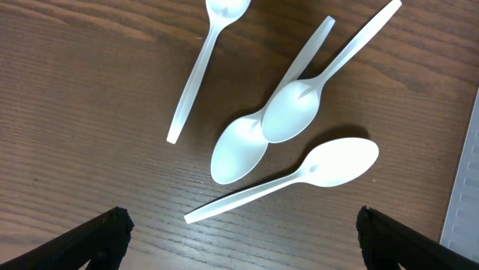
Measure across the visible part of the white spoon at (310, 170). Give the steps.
Physical size ≈ 15.9 cm
Opposite edges: (194, 210), (378, 148)
Apparent size = sqrt((378 - 194)^2 + (210 - 148)^2) = 194 px
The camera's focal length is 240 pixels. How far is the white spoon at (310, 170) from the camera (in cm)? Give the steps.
Depth = focal length * physical size / apparent size = 240 * 15.9 / 194 = 19.7 cm
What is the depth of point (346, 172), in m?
0.20
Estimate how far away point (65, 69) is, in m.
0.20
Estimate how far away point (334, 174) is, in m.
0.20
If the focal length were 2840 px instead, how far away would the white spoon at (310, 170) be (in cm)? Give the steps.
Depth = focal length * physical size / apparent size = 2840 * 15.9 / 194 = 232.8 cm
